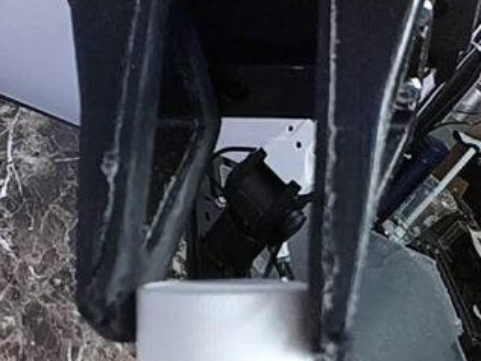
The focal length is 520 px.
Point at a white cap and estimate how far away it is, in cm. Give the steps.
Position in the image: (202, 329)
Opposite edges: (137, 329), (304, 329)
Apparent size = 304 - 137 = 167 px
Physical size: about 2.4 cm
Distance from the camera = focal length * physical size / apparent size = 520 * 2.4 / 167 = 7.5 cm
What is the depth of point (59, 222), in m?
0.52
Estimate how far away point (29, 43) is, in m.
0.64
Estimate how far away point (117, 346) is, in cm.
45.1
